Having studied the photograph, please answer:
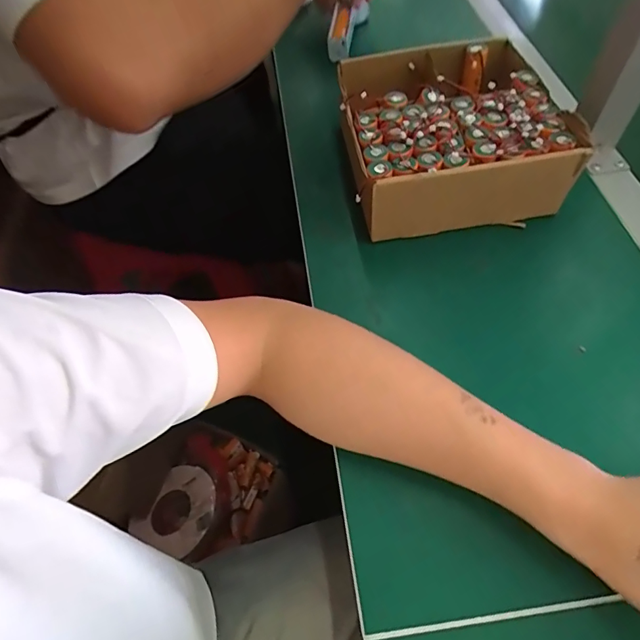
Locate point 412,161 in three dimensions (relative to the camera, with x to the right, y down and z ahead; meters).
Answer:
(0.077, -0.132, 0.371)

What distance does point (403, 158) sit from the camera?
0.37 meters

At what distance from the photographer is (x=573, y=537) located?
0.25m

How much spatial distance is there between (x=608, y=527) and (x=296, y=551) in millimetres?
278

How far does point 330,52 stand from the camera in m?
0.56

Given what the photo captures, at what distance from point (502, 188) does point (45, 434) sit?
0.37 m

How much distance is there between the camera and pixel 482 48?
449mm

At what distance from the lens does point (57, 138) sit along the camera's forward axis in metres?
0.56

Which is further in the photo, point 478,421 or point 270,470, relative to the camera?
point 270,470

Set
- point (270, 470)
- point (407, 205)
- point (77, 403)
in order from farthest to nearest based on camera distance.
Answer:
point (270, 470) > point (407, 205) > point (77, 403)

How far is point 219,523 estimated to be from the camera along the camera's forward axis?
0.82 metres

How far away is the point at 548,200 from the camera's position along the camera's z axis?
39.8cm

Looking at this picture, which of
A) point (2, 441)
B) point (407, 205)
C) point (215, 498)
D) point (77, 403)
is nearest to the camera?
point (2, 441)

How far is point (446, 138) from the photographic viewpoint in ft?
1.24

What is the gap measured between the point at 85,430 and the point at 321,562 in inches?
10.53

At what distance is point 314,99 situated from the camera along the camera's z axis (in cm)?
71.5

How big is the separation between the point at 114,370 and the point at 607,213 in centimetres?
43.3

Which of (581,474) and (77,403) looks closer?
(77,403)

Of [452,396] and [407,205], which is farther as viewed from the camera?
[407,205]

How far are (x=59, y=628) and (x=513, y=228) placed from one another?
0.45 m

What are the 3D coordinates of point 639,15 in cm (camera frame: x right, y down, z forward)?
(25.7, -24.5, 35.8)

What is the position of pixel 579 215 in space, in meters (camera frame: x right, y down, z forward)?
(0.242, -0.097, 0.415)

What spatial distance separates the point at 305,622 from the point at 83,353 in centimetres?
31.8
